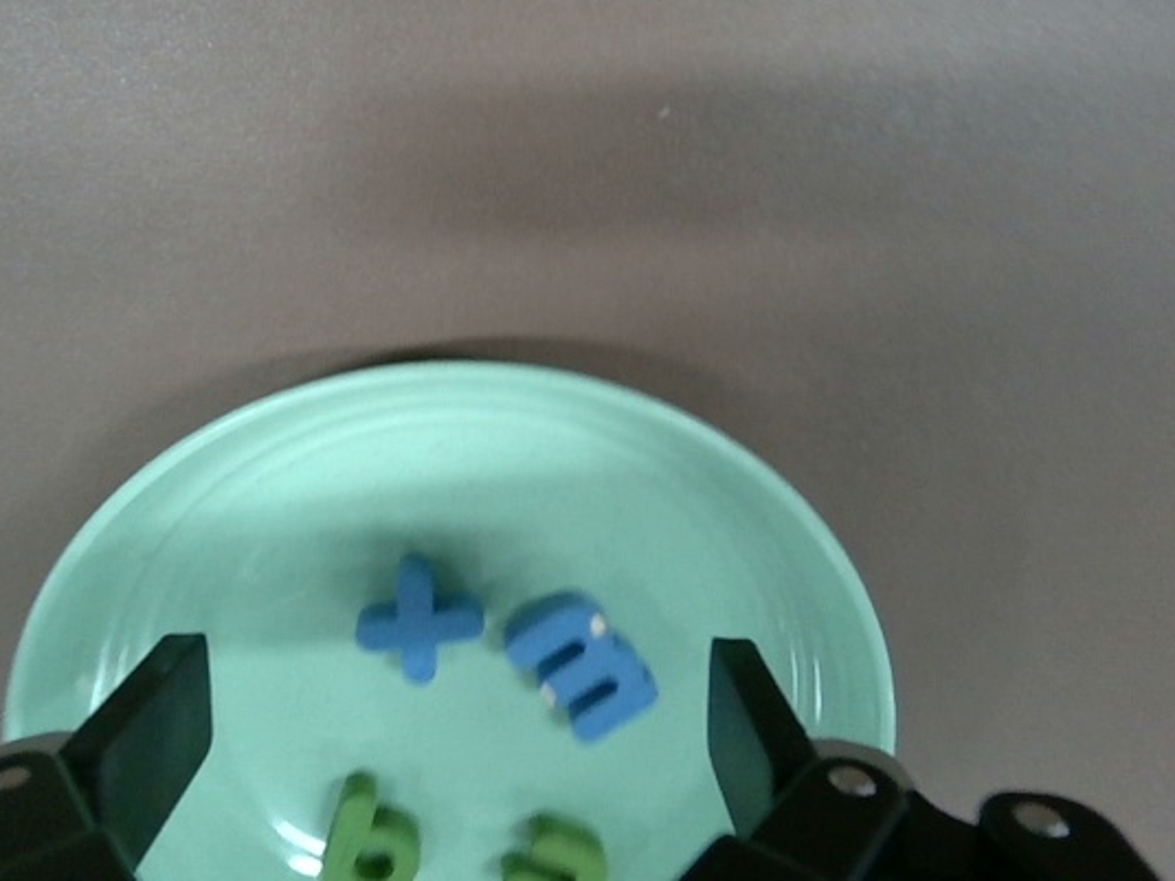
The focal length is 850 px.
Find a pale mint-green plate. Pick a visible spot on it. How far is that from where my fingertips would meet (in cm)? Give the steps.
Where the fingertips would meet: pixel (458, 685), depth ≈ 16.4 cm
Pale mint-green plate: pixel (536, 484), depth ≈ 19.8 cm
Ahead = object depth - fingertip depth = 19.8 - 16.4 = 3.4 cm
Right of the fingertips ≈ 1.6 cm
Down from the fingertips ≈ -3.4 cm
Distance = sqrt(ahead^2 + right^2 + down^2) = sqrt(3.4^2 + 1.6^2 + (-3.4)^2) = 5.1 cm
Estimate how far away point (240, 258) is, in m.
0.185
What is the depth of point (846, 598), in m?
0.184
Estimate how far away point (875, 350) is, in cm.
20.0
